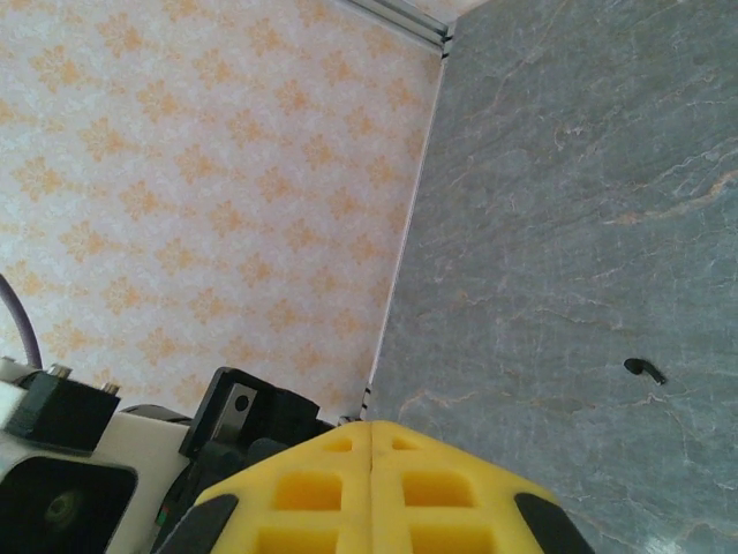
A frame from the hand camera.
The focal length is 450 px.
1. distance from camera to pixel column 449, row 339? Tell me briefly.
The distance from the camera to pixel column 449, row 339 is 62.4 cm.
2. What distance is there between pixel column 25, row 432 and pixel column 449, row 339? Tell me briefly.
The straight-line distance between pixel column 25, row 432 and pixel column 449, row 339 is 55.1 cm.
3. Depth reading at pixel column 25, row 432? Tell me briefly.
Measured from the camera, pixel column 25, row 432 is 10.9 cm away.
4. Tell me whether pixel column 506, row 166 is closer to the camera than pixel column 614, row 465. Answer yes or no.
no
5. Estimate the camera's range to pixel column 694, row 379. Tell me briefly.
Measured from the camera, pixel column 694, row 379 is 35.6 cm away.
